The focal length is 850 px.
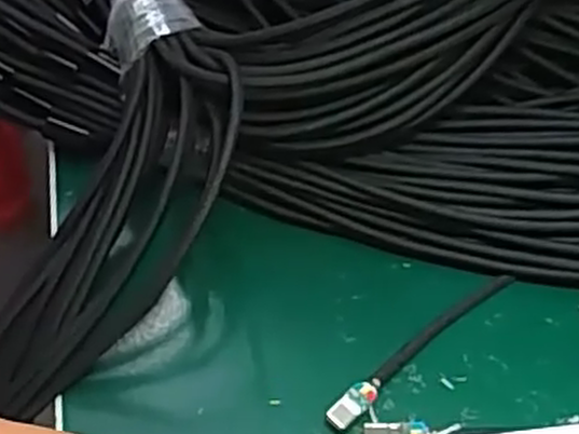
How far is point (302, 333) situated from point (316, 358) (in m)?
0.012

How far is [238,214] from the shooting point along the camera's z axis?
1.143ft

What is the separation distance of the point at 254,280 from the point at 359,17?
0.104m

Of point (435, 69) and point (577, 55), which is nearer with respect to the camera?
point (435, 69)

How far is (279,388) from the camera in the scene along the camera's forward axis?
0.291 m

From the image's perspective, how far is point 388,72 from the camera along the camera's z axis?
0.996 ft

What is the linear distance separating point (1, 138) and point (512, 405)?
1.232 m

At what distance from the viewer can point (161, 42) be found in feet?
1.033

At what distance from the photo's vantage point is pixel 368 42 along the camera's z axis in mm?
298

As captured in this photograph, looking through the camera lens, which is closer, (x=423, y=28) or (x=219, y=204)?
(x=423, y=28)

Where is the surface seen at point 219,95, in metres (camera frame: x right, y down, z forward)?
(-0.025, -0.044, 0.307)

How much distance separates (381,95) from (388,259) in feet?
0.216

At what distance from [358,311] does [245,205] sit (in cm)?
6.8

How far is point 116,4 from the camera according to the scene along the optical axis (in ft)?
1.093

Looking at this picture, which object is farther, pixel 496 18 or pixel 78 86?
pixel 78 86

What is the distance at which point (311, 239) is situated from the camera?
0.342 metres

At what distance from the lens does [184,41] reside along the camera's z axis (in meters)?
0.316

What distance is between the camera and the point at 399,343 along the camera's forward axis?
305mm

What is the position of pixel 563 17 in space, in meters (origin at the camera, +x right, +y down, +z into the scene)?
(0.114, -0.083, 0.364)

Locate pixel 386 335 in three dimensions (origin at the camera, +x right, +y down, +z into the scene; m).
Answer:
(0.035, 0.043, 0.307)

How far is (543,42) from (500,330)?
0.440 feet
